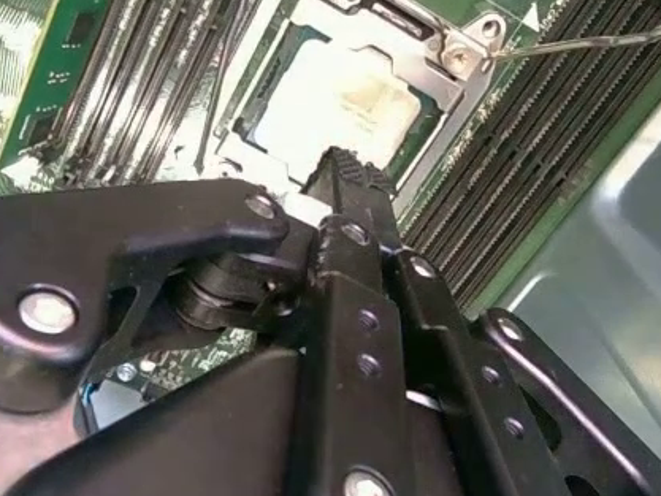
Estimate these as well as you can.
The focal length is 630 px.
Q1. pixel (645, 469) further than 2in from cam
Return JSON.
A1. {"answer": true}

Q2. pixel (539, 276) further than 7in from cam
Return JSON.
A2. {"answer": true}

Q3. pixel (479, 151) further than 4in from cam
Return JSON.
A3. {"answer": true}

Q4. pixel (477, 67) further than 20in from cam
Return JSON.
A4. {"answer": false}

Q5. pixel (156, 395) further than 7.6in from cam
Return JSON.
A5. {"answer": true}

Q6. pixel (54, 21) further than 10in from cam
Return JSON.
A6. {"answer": false}

